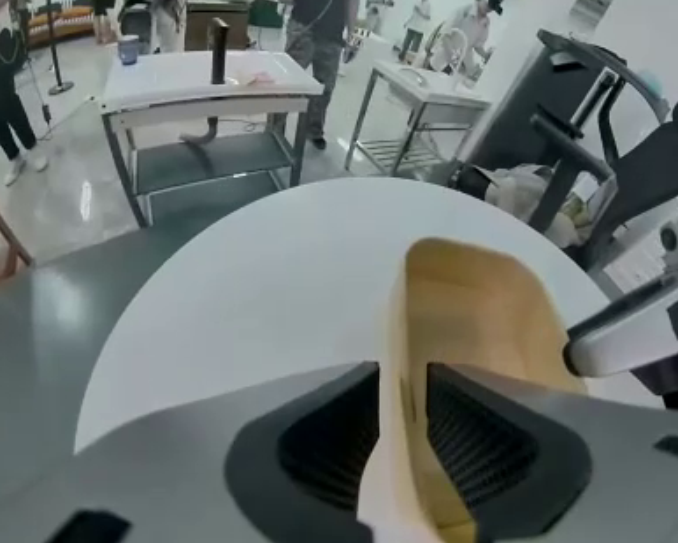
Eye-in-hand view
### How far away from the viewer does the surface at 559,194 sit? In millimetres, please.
495 mm or so.

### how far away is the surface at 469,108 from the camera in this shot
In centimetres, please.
I'd estimate 128.4 cm.

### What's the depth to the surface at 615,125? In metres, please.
Looks like 0.621 m.

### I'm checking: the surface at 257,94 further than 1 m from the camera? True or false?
False.

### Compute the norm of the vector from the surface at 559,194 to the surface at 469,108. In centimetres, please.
Close to 115.2 cm.

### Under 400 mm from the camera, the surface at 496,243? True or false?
True.

